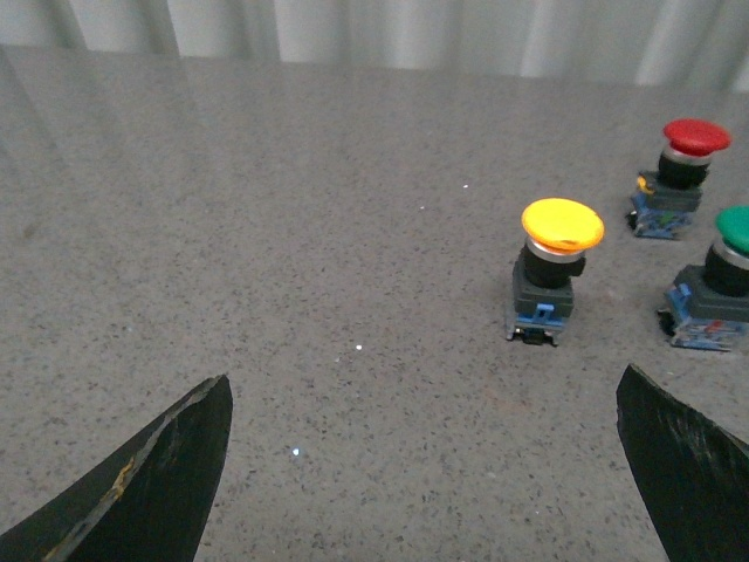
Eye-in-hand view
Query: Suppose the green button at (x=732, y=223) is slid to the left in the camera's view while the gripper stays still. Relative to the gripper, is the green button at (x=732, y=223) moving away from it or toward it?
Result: toward it
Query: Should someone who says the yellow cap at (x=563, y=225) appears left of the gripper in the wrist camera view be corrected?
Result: yes
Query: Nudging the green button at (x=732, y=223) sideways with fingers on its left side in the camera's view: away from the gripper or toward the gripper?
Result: away from the gripper
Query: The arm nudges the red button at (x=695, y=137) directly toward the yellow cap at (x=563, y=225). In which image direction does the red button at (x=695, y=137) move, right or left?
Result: left
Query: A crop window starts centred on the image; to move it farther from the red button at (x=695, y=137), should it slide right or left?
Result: left
